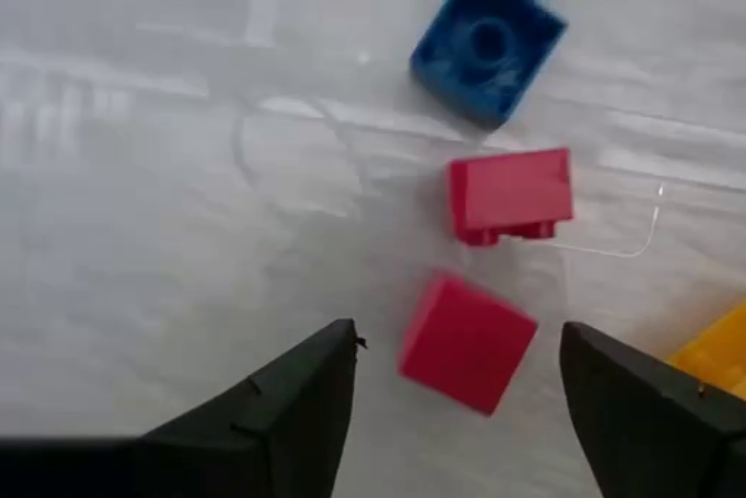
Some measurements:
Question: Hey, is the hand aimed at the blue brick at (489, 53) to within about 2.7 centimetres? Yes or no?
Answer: No.

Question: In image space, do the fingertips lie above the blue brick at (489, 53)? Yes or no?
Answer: No.

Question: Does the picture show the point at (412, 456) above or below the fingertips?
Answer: In the picture, the point at (412, 456) is below the fingertips.

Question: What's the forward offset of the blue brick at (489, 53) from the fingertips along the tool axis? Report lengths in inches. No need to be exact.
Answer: Roughly 2 inches ahead of the tips.

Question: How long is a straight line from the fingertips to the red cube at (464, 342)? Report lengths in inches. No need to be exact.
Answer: Approximately 1 inch.

